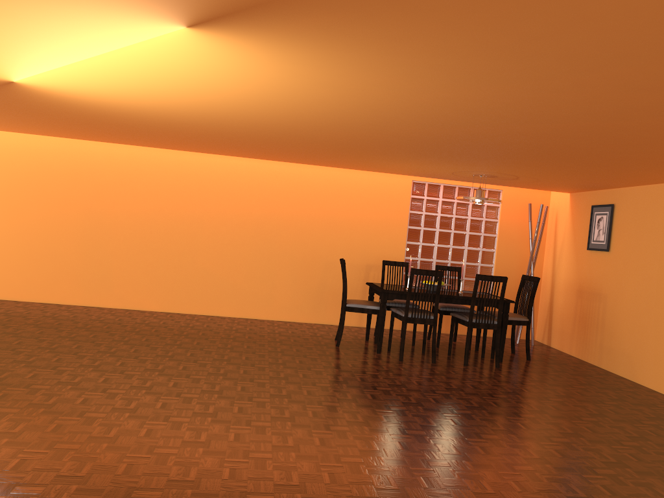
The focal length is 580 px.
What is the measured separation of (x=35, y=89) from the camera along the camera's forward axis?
3.42 metres

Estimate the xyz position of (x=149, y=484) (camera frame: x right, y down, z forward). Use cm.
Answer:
(-71, 91, 222)

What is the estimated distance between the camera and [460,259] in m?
6.65

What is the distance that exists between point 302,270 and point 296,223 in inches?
21.0

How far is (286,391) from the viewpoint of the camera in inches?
144

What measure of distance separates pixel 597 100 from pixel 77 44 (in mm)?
2217

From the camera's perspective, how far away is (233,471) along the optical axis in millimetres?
2411

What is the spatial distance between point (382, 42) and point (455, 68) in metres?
0.37

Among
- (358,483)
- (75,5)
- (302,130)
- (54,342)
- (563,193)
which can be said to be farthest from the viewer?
(563,193)

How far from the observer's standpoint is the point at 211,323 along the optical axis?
19.1 ft

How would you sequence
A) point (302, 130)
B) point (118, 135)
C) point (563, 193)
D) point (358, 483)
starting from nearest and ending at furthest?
point (358, 483), point (302, 130), point (118, 135), point (563, 193)

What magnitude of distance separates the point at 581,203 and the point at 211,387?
4.40 metres

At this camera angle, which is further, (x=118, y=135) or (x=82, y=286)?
(x=82, y=286)

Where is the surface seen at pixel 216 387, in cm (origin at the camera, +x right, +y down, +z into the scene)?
(-72, 87, 361)

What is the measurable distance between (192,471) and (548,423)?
2.23 meters

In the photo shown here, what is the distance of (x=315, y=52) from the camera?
7.17 feet

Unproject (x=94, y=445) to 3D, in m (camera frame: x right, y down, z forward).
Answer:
(-1.05, 0.87, 2.55)

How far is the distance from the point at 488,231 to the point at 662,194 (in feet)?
6.86

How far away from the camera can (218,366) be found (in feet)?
13.6

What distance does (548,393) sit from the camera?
428 cm

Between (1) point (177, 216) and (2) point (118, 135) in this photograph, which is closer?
(2) point (118, 135)

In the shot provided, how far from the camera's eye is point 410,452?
9.24ft

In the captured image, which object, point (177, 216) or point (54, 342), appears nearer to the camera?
point (54, 342)
